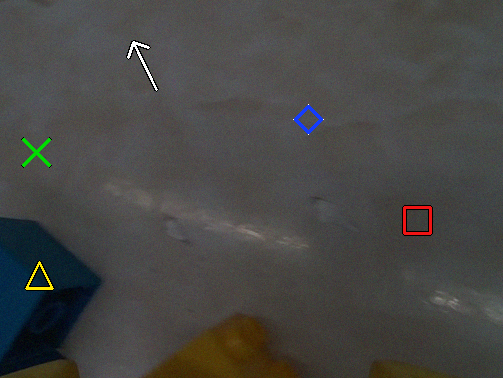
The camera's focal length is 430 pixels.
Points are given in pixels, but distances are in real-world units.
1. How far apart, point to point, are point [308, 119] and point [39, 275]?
About 97 mm apart.
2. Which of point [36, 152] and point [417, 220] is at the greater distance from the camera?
point [36, 152]
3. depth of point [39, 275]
Roughly 122 mm.
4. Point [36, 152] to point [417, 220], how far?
My estimate is 139 mm.
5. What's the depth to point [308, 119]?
Looks like 141 mm.
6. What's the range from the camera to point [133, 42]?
It's about 158 mm away.
